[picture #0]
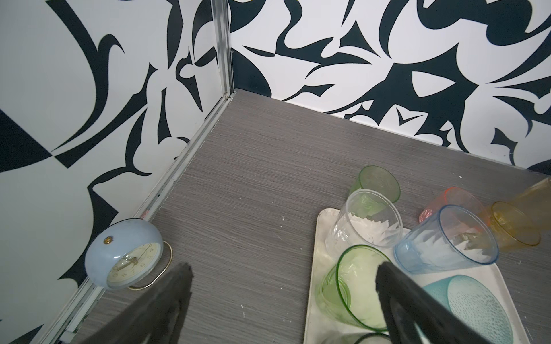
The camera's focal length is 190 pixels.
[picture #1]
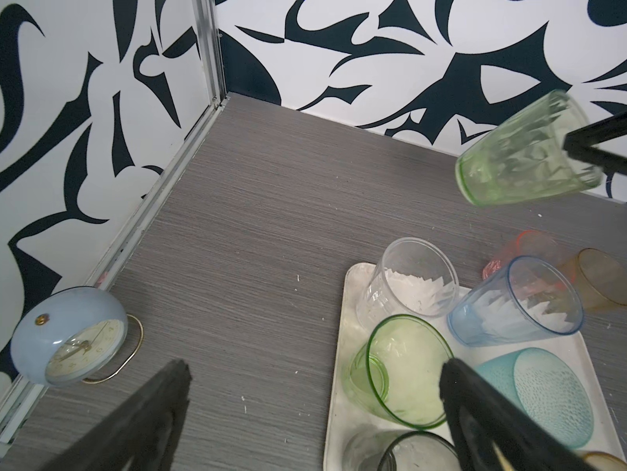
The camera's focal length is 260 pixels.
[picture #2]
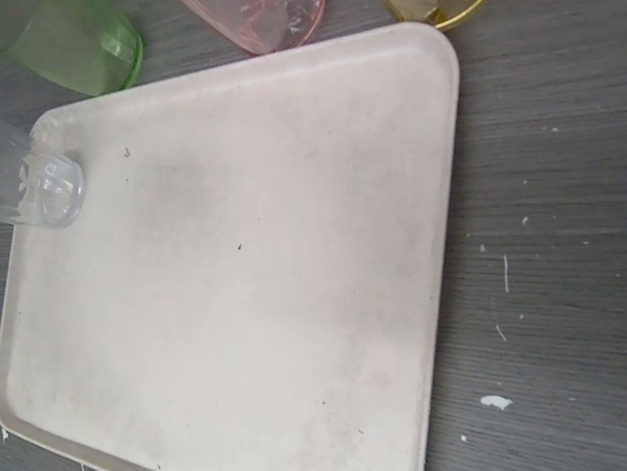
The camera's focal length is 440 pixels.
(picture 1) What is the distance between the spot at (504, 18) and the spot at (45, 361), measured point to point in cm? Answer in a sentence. The distance of the spot at (504, 18) from the spot at (45, 361) is about 72.5 cm.
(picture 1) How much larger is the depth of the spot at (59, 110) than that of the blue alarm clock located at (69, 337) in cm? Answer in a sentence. The depth gap between the blue alarm clock located at (69, 337) and the farther spot at (59, 110) is 5.0 cm.
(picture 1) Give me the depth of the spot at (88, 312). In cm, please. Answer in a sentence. The distance between the lens and the spot at (88, 312) is 25.7 cm.
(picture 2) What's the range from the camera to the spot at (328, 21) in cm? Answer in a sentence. The camera sees the spot at (328, 21) at a depth of 29.6 cm.
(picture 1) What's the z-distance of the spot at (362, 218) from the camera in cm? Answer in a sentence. Seen from the camera, the spot at (362, 218) lies at a depth of 46.9 cm.
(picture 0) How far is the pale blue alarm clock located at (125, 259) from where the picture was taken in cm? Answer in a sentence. Measured from the camera, the pale blue alarm clock located at (125, 259) is 26.1 cm away.
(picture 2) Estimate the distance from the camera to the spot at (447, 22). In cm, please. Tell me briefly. The depth at the spot at (447, 22) is 25.8 cm.
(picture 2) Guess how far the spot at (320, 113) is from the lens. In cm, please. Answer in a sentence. The z-distance from the camera to the spot at (320, 113) is 28.2 cm.
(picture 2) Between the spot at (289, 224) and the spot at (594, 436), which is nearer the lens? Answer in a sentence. In the depth comparison of the spot at (594, 436) and the spot at (289, 224), the closer one is the spot at (594, 436).
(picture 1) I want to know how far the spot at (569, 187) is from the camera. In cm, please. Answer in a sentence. From where the picture was taken, the spot at (569, 187) is about 24.6 cm away.
